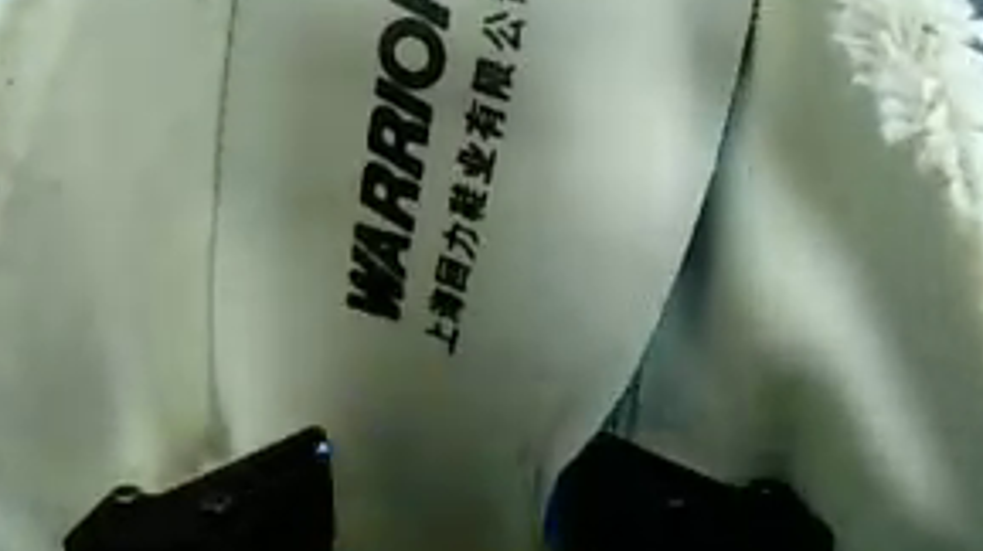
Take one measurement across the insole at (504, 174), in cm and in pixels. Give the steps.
Actual size ≈ 6.2 cm
Edges: (221, 124), (700, 209)
Size in the image = √((700 - 221)² + (209 - 124)²) = 486 px
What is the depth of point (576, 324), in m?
0.09
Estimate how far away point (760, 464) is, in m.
0.08
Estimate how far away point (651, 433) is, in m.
0.09
